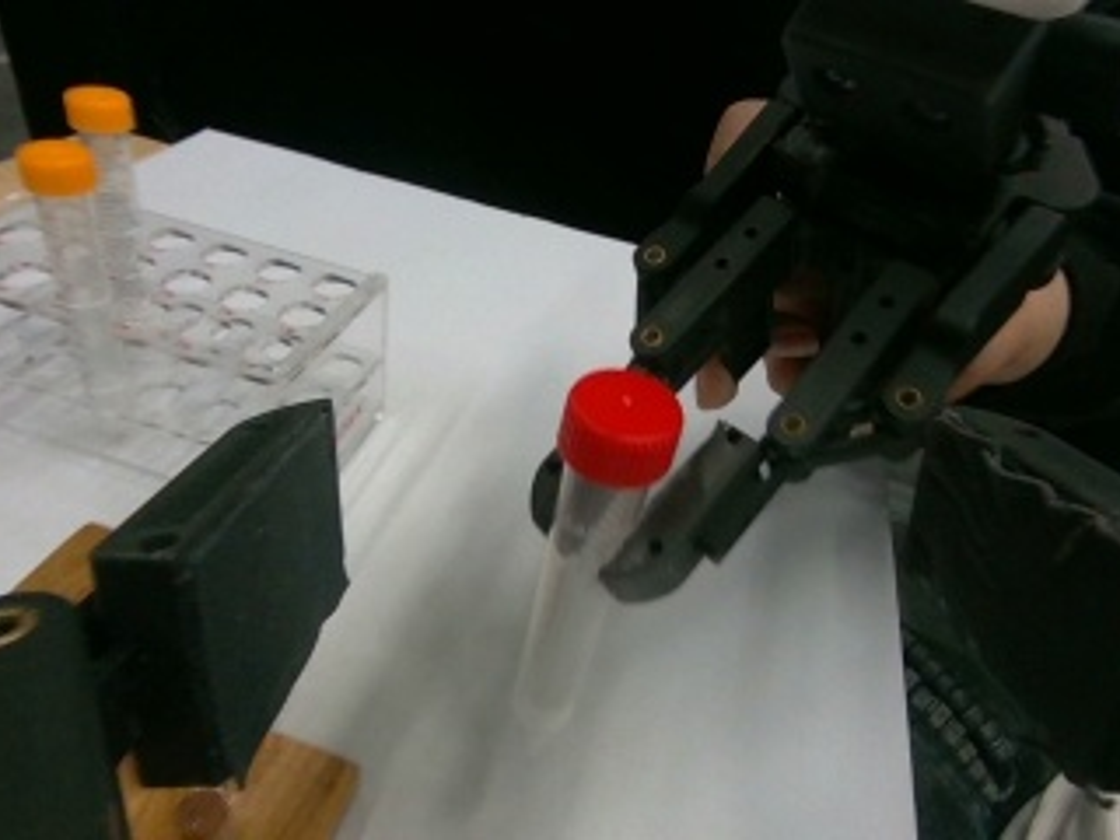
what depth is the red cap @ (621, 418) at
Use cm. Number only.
13.2
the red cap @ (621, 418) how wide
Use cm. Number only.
2.0
